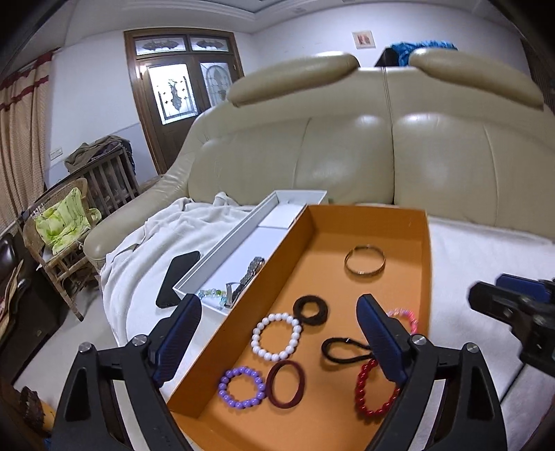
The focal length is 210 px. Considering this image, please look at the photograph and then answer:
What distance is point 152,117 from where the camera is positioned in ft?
6.76

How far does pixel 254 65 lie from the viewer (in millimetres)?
3143

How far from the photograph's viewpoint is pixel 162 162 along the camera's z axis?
7.768 ft

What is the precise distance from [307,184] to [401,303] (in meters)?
0.35

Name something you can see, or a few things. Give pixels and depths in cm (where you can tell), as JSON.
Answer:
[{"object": "thin metal bangle", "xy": [365, 259]}, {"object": "sofa", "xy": [347, 156], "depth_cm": 45.8}, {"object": "narrow white tray", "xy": [222, 253], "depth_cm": 37.9}]

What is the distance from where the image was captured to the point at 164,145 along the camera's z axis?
2339 mm

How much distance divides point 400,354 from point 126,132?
2.83 m

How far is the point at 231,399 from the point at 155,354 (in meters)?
0.18

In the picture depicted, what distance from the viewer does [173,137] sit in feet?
7.95

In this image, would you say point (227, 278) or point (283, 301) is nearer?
point (283, 301)

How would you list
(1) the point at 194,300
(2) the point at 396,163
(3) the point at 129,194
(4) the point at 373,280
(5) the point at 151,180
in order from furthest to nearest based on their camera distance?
(5) the point at 151,180 > (3) the point at 129,194 > (2) the point at 396,163 > (4) the point at 373,280 > (1) the point at 194,300

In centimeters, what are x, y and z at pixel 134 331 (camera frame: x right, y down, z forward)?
(-27.2, 17.6, 31.0)

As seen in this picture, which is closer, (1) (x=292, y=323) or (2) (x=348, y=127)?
(1) (x=292, y=323)

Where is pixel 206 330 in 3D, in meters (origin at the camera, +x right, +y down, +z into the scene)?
(-0.100, 0.131, 0.271)

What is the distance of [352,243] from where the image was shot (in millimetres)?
333

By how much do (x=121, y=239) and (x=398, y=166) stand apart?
0.83 meters

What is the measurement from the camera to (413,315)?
0.647 ft

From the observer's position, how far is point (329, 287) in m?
0.28
